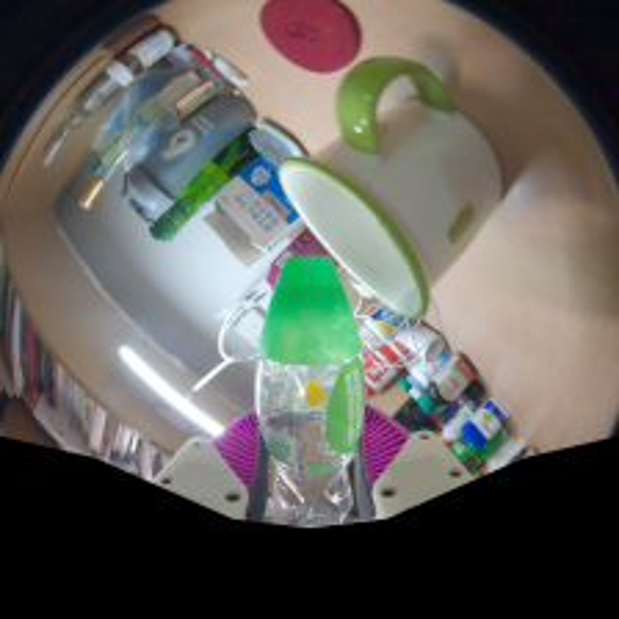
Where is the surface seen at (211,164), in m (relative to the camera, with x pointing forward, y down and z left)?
(0.328, -0.241, 0.165)

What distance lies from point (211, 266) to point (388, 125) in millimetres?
570

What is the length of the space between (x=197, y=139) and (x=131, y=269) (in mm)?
449

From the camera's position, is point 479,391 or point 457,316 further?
point 479,391

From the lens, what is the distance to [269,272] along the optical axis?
1.332 feet

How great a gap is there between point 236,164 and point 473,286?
39.1 cm

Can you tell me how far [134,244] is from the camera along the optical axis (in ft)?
1.618

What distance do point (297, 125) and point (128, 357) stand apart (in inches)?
16.34

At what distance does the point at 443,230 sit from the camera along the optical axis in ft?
0.248

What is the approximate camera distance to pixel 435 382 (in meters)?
0.340

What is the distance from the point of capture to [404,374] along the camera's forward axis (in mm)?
541

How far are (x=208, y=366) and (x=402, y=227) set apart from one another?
69.3 cm

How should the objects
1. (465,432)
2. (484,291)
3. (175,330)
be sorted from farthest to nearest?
1. (175,330)
2. (465,432)
3. (484,291)

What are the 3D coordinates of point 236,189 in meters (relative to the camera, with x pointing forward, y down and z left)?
(0.320, -0.178, 0.110)

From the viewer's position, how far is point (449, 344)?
377mm

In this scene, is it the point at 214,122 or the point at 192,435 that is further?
the point at 192,435

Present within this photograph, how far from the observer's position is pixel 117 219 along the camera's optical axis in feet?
1.491

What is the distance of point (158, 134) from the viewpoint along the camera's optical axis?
226mm

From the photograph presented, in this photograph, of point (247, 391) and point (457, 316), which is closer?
point (457, 316)

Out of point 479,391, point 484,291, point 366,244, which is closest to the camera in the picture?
point 366,244

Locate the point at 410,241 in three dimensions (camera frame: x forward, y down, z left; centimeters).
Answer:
(7.2, -2.1, -3.3)

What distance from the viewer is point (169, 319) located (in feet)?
1.918

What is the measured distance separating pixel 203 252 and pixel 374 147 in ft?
1.883
